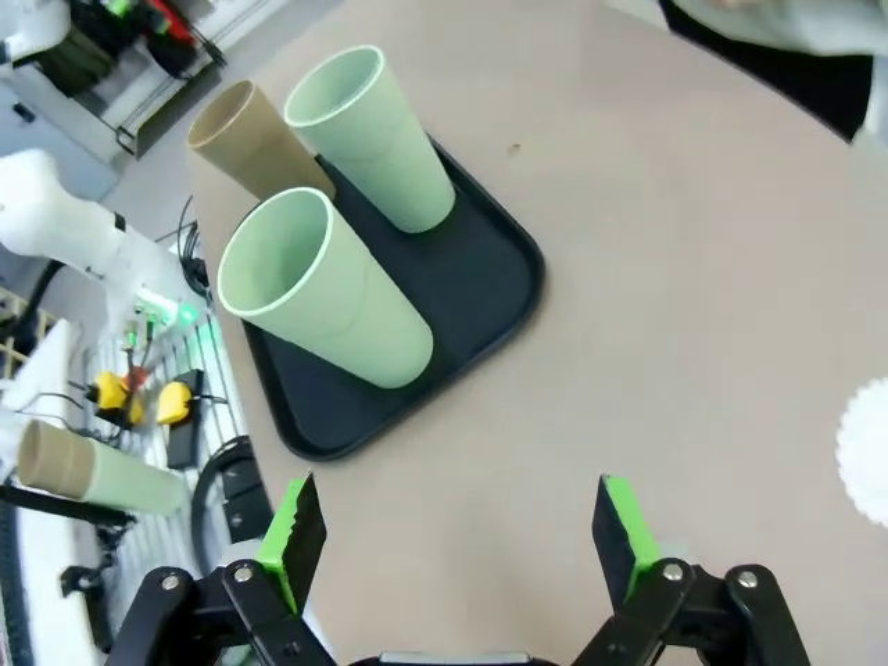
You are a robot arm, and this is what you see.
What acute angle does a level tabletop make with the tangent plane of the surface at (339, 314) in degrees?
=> 85
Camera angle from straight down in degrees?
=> 34
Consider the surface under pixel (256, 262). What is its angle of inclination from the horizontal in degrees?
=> 86
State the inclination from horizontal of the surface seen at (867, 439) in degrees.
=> 2
